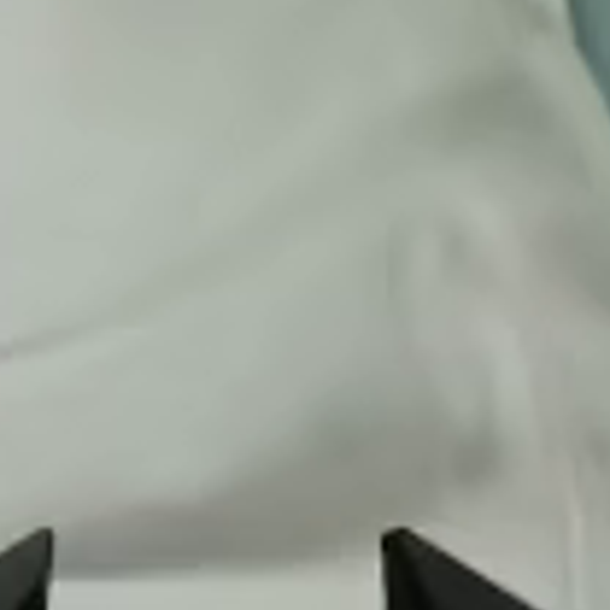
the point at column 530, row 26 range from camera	18.3 centimeters.
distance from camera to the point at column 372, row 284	21.6 centimeters.
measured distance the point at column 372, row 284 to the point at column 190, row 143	4.3 centimeters.
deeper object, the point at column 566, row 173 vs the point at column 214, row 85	The point at column 214, row 85.
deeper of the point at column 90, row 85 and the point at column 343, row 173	The point at column 90, row 85.
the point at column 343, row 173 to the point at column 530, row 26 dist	4.1 centimeters.
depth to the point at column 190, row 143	23.3 centimeters.
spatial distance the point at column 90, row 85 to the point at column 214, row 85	3.3 centimeters.
